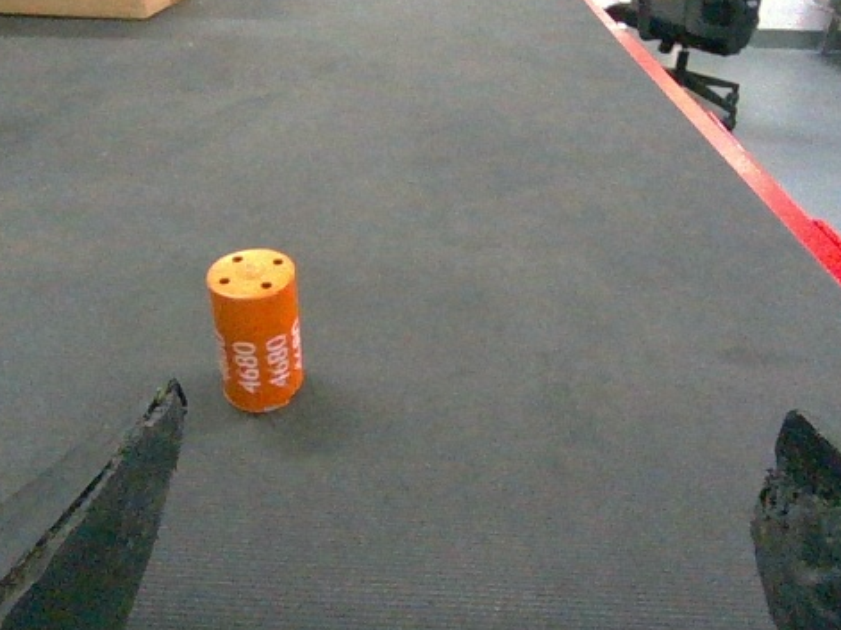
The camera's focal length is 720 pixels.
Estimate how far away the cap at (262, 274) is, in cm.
36.9
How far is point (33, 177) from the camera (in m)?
0.655
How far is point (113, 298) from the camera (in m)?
0.488
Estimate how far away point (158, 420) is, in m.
0.094
